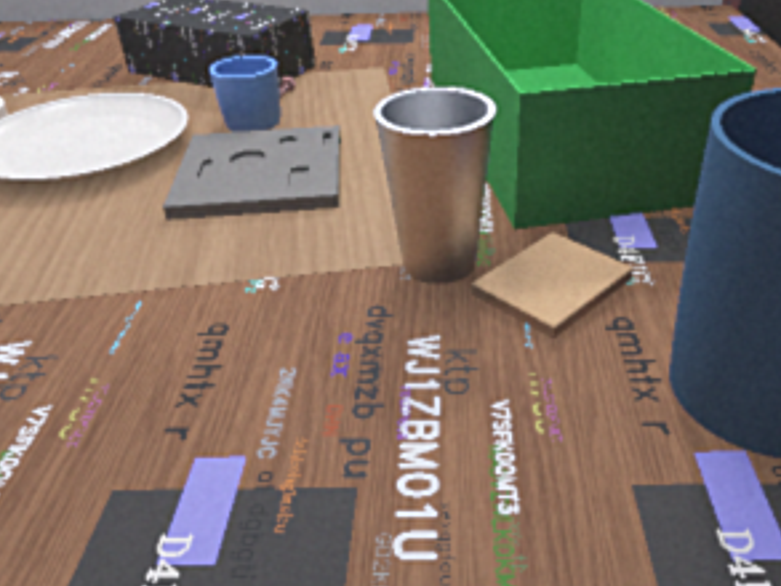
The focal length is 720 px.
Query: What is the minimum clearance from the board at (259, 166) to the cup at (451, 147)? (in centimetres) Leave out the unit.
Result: 7.7
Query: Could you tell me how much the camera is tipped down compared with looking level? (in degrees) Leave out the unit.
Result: 36
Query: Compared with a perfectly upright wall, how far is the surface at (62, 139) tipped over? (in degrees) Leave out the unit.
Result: 90
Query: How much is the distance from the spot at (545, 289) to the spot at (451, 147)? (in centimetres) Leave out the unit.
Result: 9.7
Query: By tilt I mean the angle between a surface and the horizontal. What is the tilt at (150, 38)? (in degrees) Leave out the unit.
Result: 90
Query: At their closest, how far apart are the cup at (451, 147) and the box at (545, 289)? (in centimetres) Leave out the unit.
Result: 1.4
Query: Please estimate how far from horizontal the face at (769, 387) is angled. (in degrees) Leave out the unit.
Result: 87
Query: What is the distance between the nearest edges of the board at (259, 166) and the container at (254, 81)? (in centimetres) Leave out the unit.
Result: 1.9
